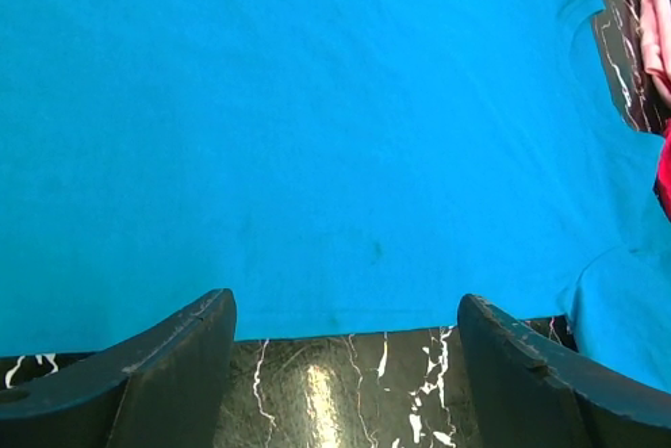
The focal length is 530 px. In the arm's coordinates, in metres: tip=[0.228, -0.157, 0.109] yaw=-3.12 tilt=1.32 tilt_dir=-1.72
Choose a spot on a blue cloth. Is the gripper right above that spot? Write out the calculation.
Blue cloth: at (341, 118)
Spot straight below the gripper: (217, 361)
Error right in the image ~ 0.057 m
Error up in the image ~ 0.146 m
Image right, in the arm's axes = (cos(yaw), sin(yaw)) = (cos(-3.12), sin(-3.12)) = (-1.000, -0.022)
Image up, in the arm's axes = (-sin(yaw), cos(yaw)) = (0.022, -1.000)
Move = error right * image right + error up * image up = 0.057 * (-1.000, -0.022) + 0.146 * (0.022, -1.000) = (-0.054, -0.147) m
Goal = tip + move = (0.228, -0.157) + (-0.054, -0.147) = (0.174, -0.304) m
Distance to move = sqrt((-0.054)**2 + (-0.147)**2) = 0.157 m
Lined up (within 0.02 m)? 0.157 >= 0.02, so no
